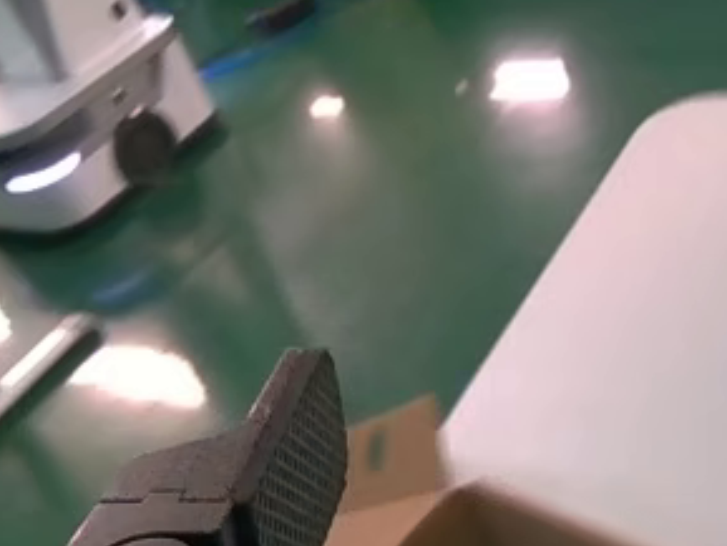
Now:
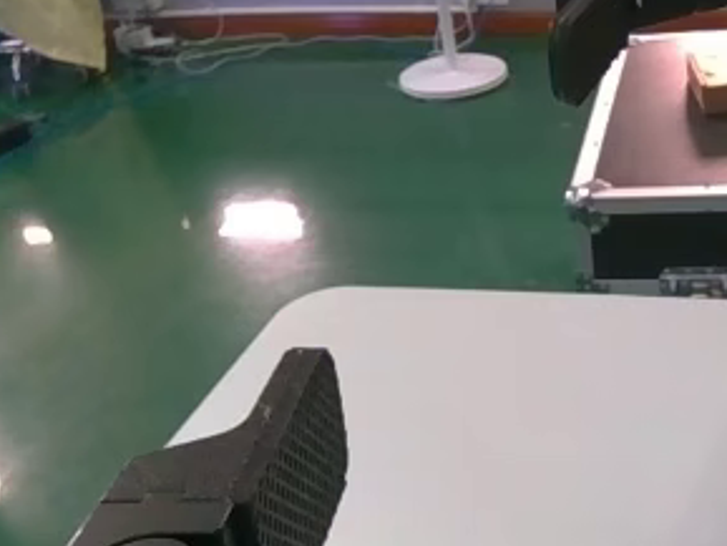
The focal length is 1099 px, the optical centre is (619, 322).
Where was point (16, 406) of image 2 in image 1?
[331, 266]
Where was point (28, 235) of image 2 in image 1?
[327, 101]
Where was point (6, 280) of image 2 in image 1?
[307, 147]
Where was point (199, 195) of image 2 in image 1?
[477, 54]
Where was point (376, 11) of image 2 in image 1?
out of view
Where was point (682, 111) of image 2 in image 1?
out of view
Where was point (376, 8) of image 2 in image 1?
out of view
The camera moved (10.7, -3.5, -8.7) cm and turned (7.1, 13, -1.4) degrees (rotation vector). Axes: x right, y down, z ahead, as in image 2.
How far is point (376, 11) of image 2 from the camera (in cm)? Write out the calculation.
Match in image 1: out of view, so can't triangulate
Depth ~ 368.3 cm
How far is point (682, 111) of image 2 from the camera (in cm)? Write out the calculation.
Match in image 1: out of view, so can't triangulate
Depth ~ 181.7 cm
